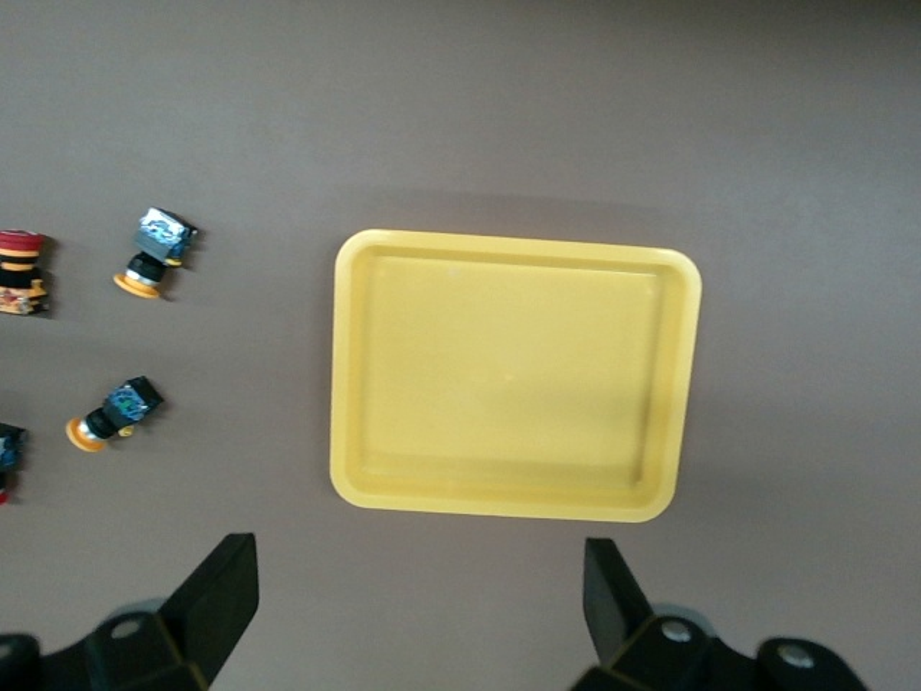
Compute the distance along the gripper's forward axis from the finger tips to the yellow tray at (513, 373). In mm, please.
380
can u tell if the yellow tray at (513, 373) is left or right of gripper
right
